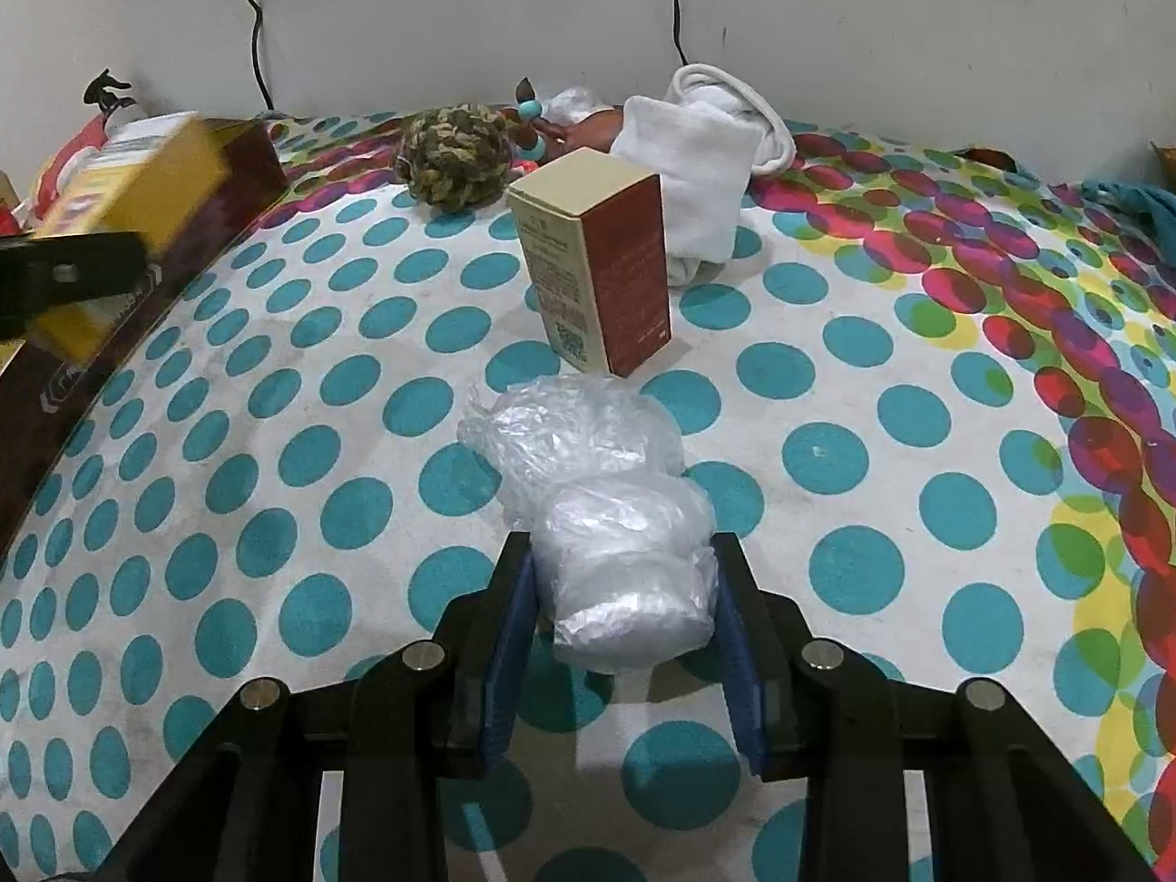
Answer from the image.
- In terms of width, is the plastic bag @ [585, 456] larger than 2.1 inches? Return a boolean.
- False
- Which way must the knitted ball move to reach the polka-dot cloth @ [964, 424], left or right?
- Right.
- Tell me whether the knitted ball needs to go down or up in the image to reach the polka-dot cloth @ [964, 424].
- Down.
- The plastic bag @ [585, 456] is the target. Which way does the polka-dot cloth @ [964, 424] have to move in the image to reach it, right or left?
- Left.
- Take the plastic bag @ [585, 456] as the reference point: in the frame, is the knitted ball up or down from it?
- Up.
